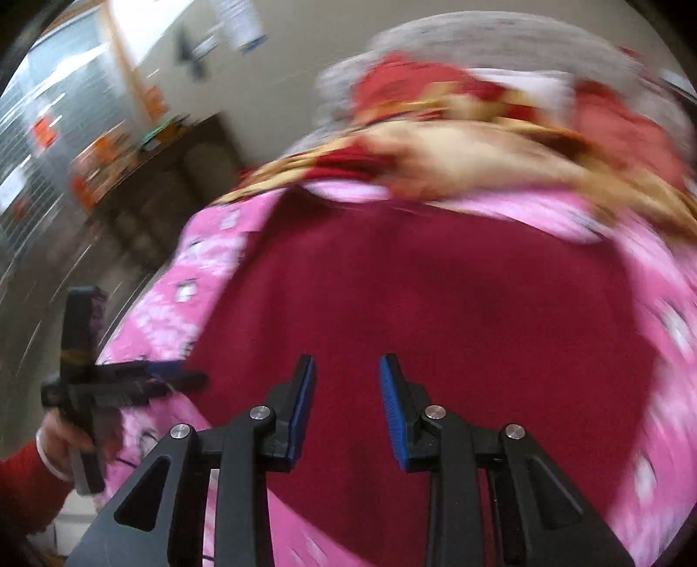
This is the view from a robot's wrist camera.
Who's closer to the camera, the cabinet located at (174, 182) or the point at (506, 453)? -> point at (506, 453)
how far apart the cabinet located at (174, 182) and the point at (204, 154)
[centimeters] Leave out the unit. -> 54.6
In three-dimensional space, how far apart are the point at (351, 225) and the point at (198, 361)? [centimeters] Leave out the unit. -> 20.4
